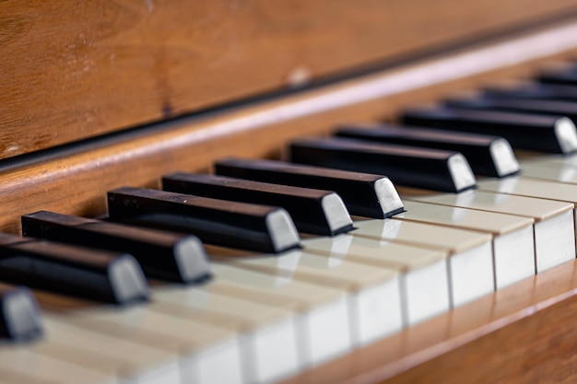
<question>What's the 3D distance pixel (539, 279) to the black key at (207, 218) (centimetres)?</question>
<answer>13.3 centimetres</answer>
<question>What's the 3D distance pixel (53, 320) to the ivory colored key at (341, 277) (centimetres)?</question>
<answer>10.2 centimetres</answer>
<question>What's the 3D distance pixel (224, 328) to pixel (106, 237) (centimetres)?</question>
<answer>8.8 centimetres</answer>
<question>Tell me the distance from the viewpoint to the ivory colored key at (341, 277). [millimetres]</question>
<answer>516 millimetres</answer>
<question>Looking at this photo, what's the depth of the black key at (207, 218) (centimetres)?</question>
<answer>56.9 centimetres</answer>
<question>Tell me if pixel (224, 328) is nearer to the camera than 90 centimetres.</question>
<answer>yes</answer>
